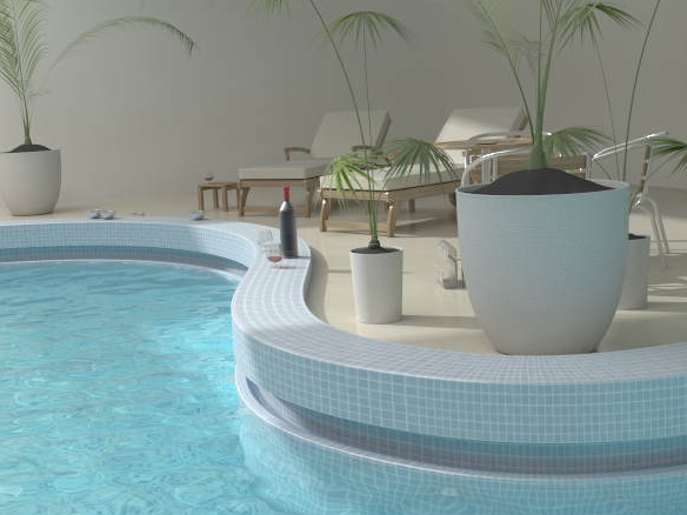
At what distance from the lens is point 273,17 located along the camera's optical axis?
482 inches

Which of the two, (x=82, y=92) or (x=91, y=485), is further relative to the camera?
(x=82, y=92)

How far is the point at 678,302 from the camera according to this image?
16.3ft

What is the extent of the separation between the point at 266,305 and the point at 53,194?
6.07 meters

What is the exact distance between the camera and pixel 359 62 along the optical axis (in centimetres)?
1277

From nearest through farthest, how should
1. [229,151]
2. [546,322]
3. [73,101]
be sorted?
[546,322] → [73,101] → [229,151]

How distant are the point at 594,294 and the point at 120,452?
1.88 metres

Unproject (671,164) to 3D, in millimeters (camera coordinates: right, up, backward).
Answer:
(2996, 862, -9764)

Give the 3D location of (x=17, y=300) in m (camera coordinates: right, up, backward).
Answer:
(-2.28, -0.30, -7.16)

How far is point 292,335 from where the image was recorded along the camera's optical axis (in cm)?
427

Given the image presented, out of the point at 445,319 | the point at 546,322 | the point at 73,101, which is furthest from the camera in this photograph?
the point at 73,101

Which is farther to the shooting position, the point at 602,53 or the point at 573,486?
the point at 602,53

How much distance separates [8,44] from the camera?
33.9 feet

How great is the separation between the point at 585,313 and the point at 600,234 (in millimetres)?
301

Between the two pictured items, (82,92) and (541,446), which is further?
(82,92)

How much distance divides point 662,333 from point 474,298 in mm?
861

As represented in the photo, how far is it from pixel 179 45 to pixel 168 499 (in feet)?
29.7

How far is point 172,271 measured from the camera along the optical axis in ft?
26.6

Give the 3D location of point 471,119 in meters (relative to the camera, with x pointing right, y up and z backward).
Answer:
(1.07, 1.17, -8.86)

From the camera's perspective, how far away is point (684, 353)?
376 centimetres

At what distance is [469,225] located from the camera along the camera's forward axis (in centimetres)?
403

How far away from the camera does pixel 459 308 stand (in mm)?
5046

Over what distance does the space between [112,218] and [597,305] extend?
5861 millimetres
